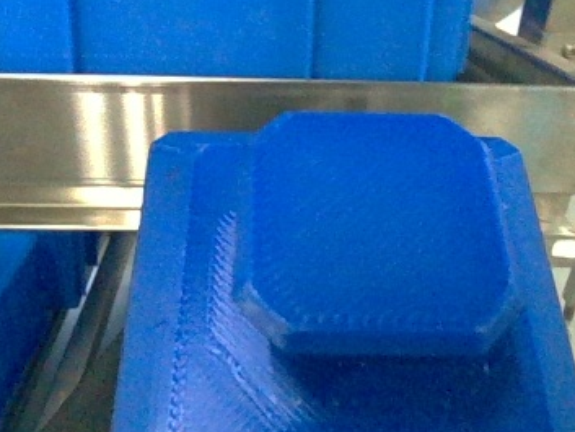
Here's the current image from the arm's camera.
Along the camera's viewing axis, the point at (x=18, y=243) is 38.4 inches out.
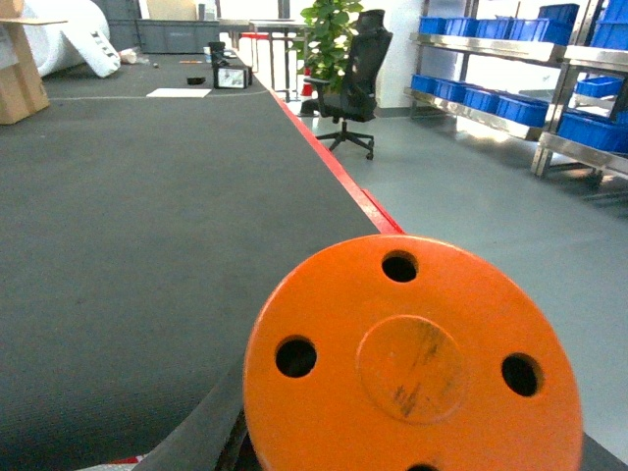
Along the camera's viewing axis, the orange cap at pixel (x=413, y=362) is 2.8 inches out.
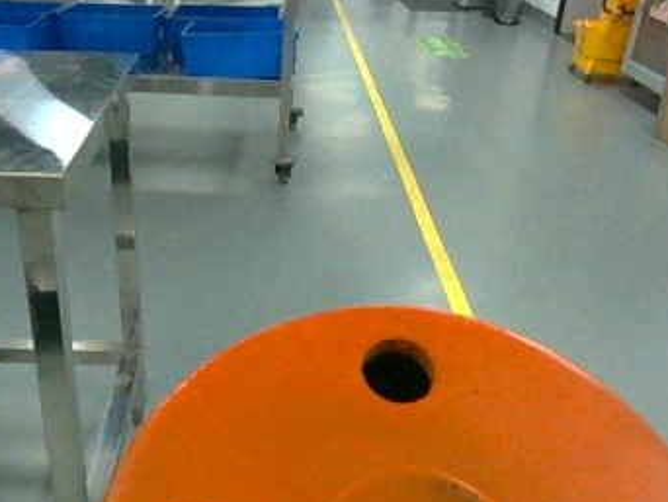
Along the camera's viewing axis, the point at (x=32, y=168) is 32.1 inches out.
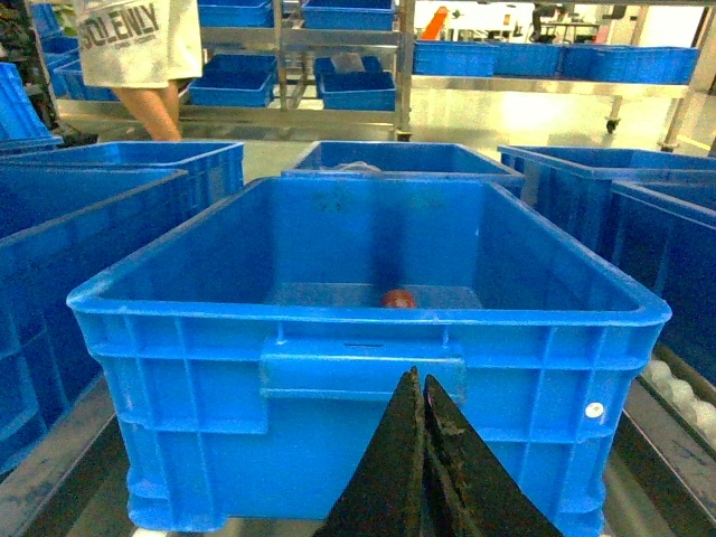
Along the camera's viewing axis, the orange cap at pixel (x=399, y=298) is 22.2 inches out.
